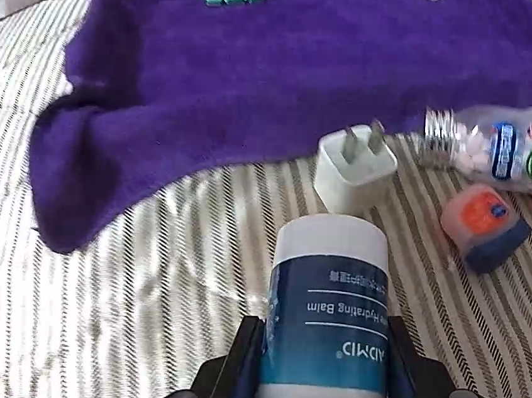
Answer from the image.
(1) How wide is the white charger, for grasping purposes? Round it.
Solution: ~4 centimetres
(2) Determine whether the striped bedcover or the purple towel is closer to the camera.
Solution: The striped bedcover
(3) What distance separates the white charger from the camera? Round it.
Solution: ~15 centimetres
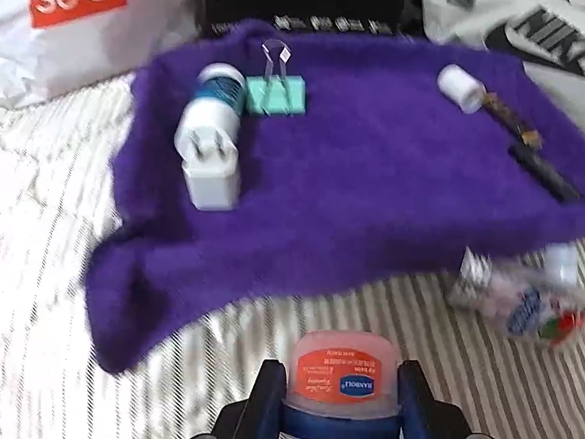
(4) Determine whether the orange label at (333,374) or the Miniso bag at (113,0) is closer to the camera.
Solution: The orange label
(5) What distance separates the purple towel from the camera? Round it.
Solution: ~24 centimetres
